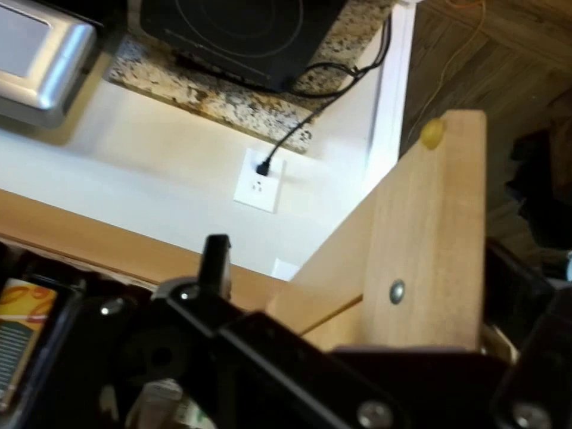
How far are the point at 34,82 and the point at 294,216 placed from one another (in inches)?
19.22

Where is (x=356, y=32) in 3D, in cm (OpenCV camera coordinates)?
(11.9, -30.8, 74.5)

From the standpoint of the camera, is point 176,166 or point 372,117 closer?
point 176,166

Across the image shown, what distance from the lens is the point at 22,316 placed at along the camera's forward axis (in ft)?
1.37

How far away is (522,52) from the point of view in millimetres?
1767

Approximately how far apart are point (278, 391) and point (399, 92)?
107.6 cm

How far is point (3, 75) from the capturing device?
0.62 m

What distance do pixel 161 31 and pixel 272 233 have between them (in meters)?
0.41

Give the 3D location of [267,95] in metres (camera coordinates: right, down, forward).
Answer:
(-0.039, -0.247, 0.908)

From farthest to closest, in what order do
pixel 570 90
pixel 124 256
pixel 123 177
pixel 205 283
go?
pixel 570 90
pixel 123 177
pixel 124 256
pixel 205 283

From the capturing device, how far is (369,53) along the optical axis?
2.932 ft

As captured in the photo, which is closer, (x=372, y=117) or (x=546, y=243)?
(x=372, y=117)

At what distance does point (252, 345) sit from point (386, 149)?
93.9 centimetres

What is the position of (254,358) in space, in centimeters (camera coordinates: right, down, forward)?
(-0.6, 2.8, 8.4)

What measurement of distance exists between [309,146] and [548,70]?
1423 mm

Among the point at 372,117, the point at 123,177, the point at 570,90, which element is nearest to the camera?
the point at 123,177

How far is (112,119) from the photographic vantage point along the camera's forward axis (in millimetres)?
801

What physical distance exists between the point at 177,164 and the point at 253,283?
1.391 ft

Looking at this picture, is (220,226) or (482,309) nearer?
(482,309)

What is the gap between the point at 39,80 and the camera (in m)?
0.64

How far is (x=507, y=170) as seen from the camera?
7.954 ft

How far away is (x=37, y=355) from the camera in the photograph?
41.1 centimetres

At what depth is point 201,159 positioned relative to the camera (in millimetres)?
830
